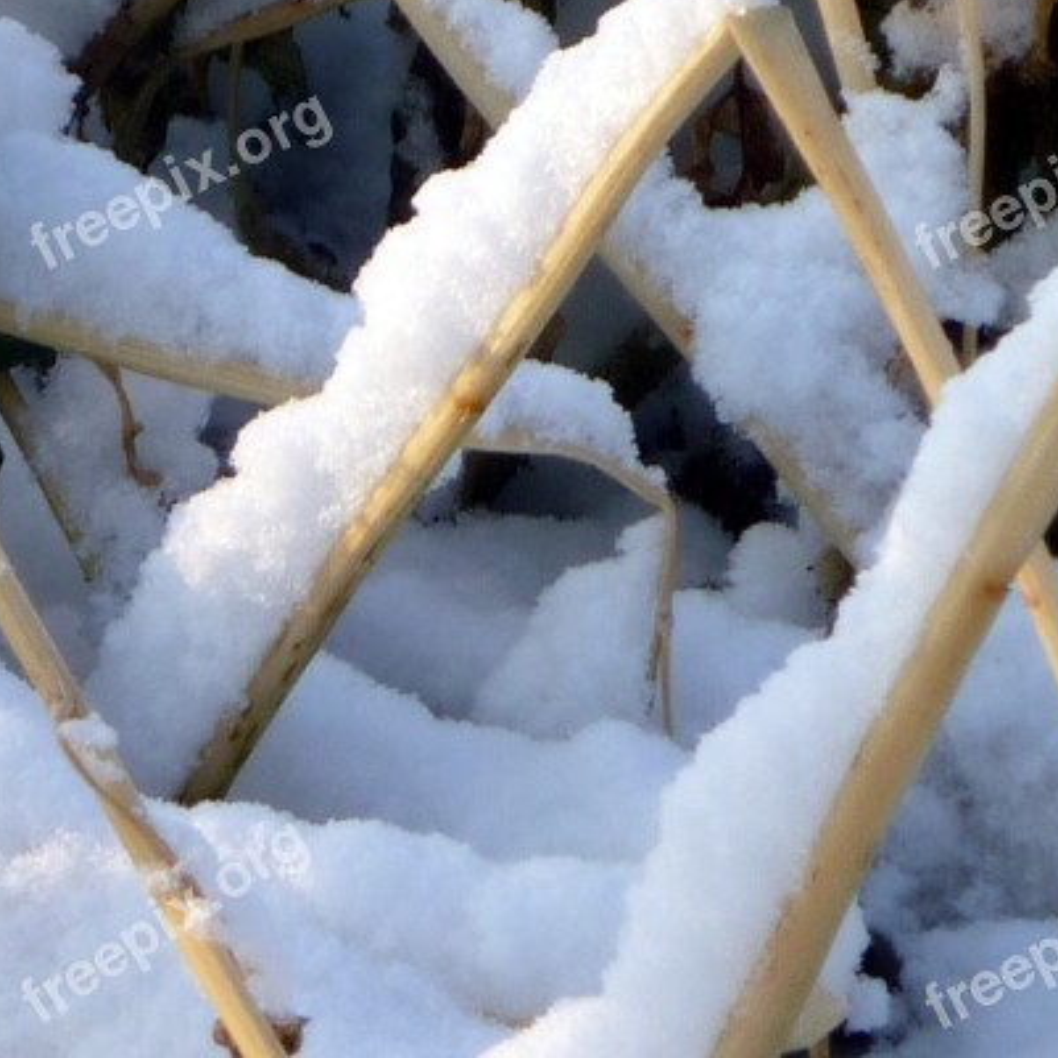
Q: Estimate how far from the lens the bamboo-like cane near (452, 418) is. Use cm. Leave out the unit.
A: 76.6
